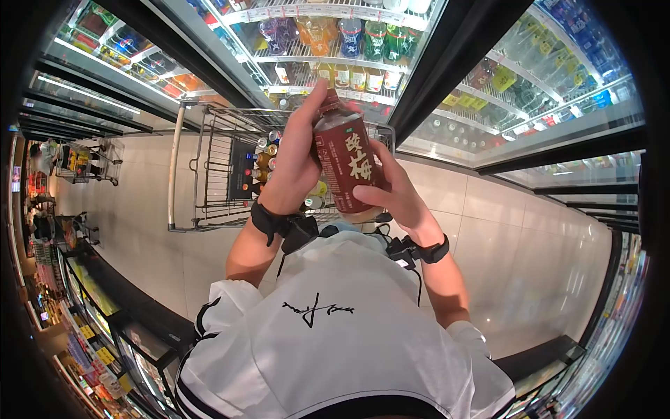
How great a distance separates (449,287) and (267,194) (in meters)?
0.341

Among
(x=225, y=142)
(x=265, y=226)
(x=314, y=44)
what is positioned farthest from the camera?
(x=225, y=142)

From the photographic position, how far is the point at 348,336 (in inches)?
7.62

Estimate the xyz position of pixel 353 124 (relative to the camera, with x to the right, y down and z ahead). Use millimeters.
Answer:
(29, -88, 232)

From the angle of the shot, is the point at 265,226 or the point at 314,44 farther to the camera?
the point at 314,44

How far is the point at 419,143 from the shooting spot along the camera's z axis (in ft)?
3.507

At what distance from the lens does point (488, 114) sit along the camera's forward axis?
31.15 inches

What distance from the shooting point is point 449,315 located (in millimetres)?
335

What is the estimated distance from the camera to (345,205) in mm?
271

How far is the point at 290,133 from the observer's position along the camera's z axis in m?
0.229

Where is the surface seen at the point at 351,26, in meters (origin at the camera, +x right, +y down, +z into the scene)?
(0.071, -0.538, 0.489)

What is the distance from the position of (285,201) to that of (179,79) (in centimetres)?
122.3

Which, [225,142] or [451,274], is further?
[225,142]

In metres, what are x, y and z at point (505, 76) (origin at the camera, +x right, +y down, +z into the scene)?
(0.678, -0.484, 0.496)

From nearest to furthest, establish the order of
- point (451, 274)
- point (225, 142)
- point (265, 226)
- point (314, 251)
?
1. point (265, 226)
2. point (451, 274)
3. point (314, 251)
4. point (225, 142)

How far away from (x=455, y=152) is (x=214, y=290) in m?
1.289

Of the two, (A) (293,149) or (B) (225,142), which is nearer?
(A) (293,149)

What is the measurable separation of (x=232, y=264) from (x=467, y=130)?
135.3 centimetres

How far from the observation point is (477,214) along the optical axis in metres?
1.365

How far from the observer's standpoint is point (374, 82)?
81.9 centimetres

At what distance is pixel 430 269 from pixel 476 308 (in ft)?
5.943

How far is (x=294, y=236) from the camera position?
278mm

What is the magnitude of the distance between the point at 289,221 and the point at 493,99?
90.4 cm
